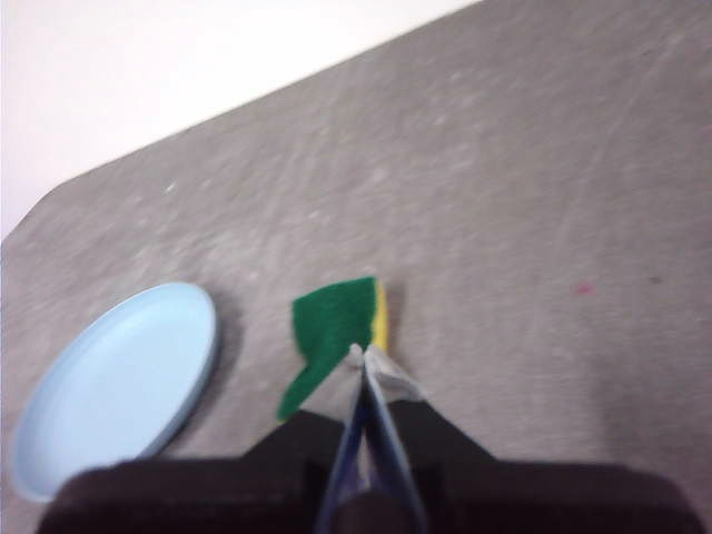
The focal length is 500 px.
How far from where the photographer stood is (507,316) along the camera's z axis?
12.13 inches

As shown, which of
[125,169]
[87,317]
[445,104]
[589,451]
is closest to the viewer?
[589,451]

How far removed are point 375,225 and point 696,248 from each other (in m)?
0.233

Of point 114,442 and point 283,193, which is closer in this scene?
point 114,442

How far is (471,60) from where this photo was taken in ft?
1.822

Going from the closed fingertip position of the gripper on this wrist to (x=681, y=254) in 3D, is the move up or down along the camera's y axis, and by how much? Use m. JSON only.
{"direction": "up", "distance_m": 0.032}

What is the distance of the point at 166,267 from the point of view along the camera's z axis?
1.809 feet

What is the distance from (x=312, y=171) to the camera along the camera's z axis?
0.549m

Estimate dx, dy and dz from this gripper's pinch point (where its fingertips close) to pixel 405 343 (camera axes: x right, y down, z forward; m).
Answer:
(0.027, 0.025, 0.197)

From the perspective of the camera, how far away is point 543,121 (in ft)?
1.385

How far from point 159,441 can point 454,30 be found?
1.851 feet

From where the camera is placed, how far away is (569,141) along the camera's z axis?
390mm

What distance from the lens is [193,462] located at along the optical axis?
58mm

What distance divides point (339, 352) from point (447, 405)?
73mm

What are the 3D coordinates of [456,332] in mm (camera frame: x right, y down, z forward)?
(58, 42, 318)

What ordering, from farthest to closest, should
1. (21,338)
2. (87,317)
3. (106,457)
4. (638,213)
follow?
1. (21,338)
2. (87,317)
3. (106,457)
4. (638,213)

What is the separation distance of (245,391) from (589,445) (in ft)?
0.767

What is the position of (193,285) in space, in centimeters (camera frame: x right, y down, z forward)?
(-15.7, 1.8, 45.8)

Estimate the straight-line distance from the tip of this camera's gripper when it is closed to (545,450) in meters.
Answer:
0.158

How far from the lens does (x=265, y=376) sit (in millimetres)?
369

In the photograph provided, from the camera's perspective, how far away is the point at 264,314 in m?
0.419

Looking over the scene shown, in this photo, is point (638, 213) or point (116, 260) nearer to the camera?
point (638, 213)

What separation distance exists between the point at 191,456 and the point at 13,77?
0.796 metres

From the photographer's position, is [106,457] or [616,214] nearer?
[616,214]

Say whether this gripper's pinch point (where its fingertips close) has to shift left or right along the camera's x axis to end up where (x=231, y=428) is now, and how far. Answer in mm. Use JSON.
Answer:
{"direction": "left", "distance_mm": 92}

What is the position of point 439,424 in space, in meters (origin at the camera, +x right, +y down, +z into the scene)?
(0.014, 0.029, 0.091)

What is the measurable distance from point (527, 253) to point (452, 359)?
0.297ft
